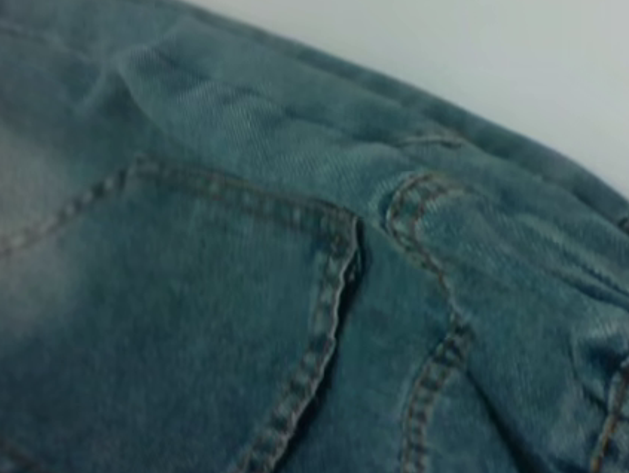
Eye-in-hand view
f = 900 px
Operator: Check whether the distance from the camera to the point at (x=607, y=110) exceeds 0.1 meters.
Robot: Yes
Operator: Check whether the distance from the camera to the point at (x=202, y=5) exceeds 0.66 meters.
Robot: No
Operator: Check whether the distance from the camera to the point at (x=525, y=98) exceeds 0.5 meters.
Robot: No
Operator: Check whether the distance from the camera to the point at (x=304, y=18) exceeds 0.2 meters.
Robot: Yes
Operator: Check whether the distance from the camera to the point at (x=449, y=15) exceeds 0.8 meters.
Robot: No
